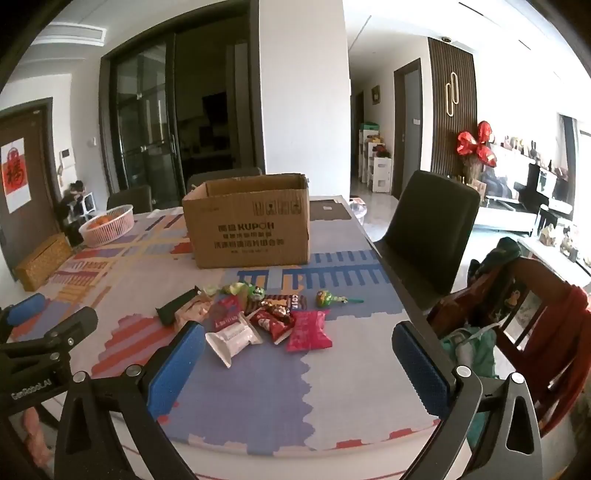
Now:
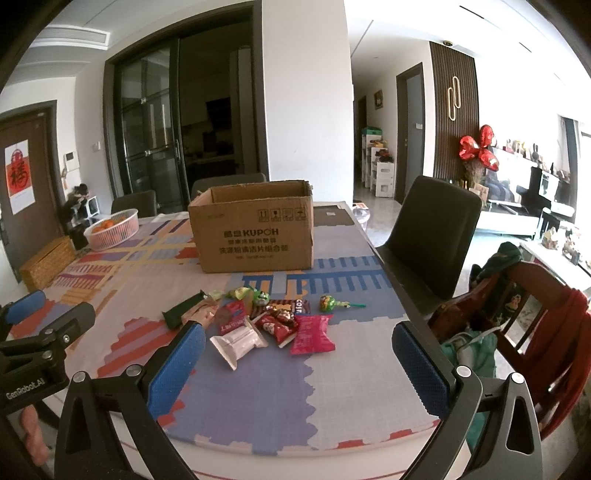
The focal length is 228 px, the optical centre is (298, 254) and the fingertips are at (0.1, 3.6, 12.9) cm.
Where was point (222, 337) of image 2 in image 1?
[216, 334]
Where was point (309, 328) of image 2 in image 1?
[305, 324]
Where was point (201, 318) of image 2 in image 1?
[195, 315]
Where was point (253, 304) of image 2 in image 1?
[248, 300]
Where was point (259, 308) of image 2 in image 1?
[254, 304]
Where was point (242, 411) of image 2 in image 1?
[237, 409]
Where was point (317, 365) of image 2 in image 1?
[314, 362]
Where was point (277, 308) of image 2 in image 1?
[272, 304]
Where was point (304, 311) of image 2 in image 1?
[301, 307]
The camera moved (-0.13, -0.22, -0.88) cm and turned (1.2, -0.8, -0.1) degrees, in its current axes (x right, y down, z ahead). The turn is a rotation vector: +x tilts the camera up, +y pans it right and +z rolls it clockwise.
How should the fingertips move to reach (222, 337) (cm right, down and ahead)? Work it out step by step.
Same point in image 1: (216, 334)
Lens distortion: small
Corrected for the turn = (216, 334) rotated by (-1.2, 0.8, 0.1) degrees = (219, 339)
Disparity in x = 219 - 222 = -3 px, too small to triangulate
Depth ~ 26.0 cm
Right of the camera ~ -9.5 cm
Down from the camera ~ 10.4 cm
From the fingertips = (right, down, depth) - fingertips = (-9.5, 10.4, 26.0) - (0.1, 3.6, 12.9) = (-9.6, 6.8, 13.1) cm
Between the fingers? no
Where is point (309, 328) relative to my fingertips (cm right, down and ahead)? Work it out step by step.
Same point in image 1: (305, 324)
Lens distortion: small
Corrected for the turn = (305, 324) rotated by (-1.2, 0.8, 0.1) degrees = (308, 329)
Disparity in x = 308 - 309 = -1 px, too small to triangulate
Depth ~ 28.0 cm
Right of the camera ~ 1.3 cm
Down from the camera ~ 9.4 cm
From the fingertips = (right, down, depth) - fingertips = (1.3, 9.4, 28.0) - (0.1, 3.6, 12.9) = (1.2, 5.8, 15.1) cm
Between the fingers? no
